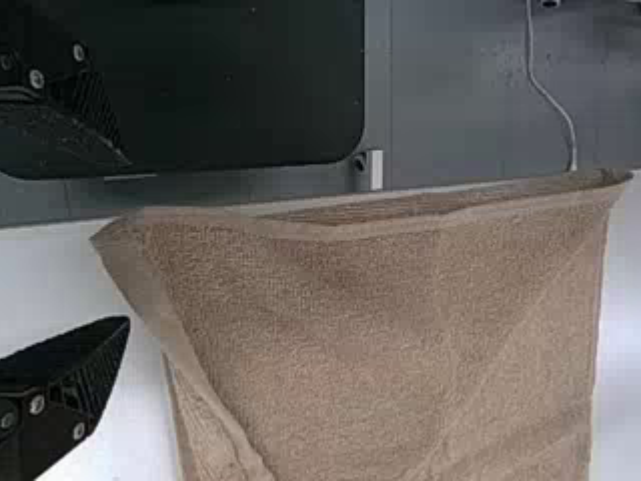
<question>Work out how far the spot at pixel (639, 53) is from the camera's viewpoint. Report lengths in centimeters. Round it.</question>
<answer>154 centimeters</answer>
<question>quick check: the spot at pixel (449, 147) or the spot at pixel (405, 357) closer to cam?</question>
<answer>the spot at pixel (405, 357)</answer>
<question>From the camera, how far is the spot at pixel (591, 119)? Report lengths in centimeters. Round it.</question>
<answer>153 centimeters</answer>
